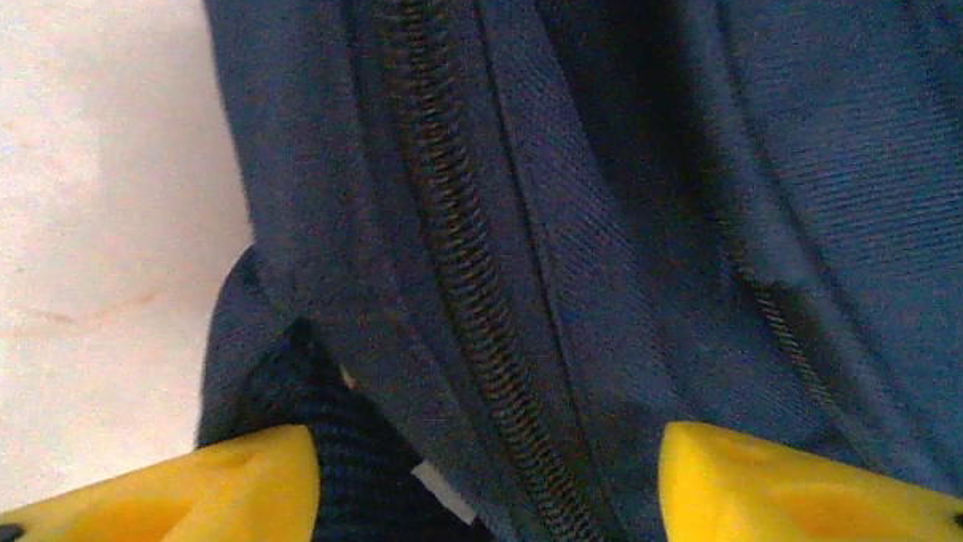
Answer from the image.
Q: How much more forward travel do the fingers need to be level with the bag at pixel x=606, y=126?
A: 4.6 cm.
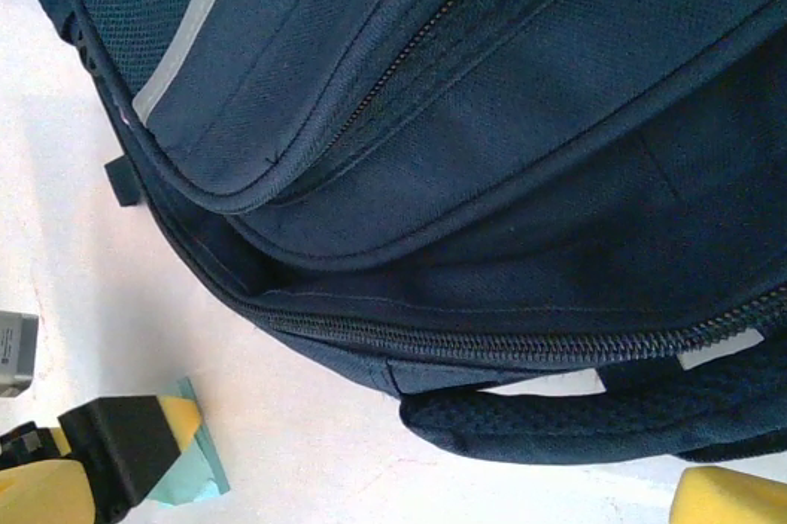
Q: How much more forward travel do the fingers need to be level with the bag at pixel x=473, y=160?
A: 6.3 cm.
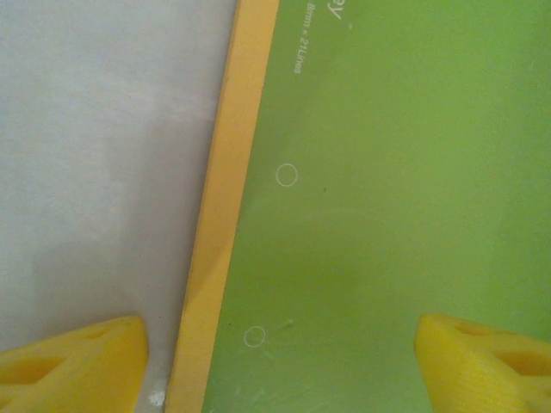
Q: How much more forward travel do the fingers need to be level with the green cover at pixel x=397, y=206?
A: 2.8 cm.
